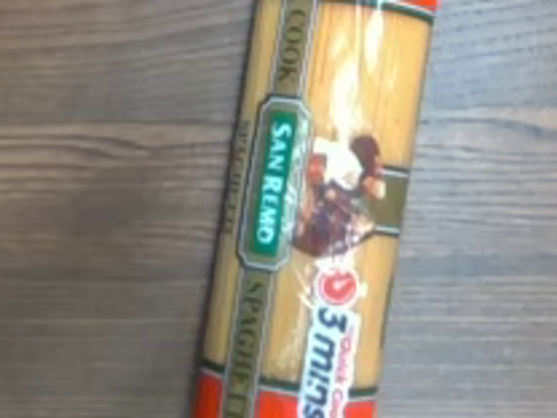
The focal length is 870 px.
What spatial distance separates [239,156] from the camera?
1.384 feet

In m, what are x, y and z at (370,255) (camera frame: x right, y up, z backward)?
(0.042, -0.021, -0.406)

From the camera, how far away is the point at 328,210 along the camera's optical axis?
405 millimetres

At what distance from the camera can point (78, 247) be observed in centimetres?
44.1

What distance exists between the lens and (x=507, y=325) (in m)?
0.44

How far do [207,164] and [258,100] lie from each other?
45 mm

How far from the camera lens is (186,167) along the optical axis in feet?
1.44

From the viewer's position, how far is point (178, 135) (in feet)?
1.44

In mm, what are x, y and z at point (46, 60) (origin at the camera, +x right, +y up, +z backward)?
(-119, 76, -437)

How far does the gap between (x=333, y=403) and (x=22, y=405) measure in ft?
0.52

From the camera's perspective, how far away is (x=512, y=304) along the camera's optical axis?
17.42 inches

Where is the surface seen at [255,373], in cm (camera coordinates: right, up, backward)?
(-1.1, -7.5, -41.1)

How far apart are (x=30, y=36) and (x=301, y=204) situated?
16.6 cm

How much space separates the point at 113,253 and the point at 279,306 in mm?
92

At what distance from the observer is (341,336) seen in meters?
0.40

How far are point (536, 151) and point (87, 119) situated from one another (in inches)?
8.91

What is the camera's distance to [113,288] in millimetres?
442

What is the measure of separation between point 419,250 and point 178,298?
12.2cm
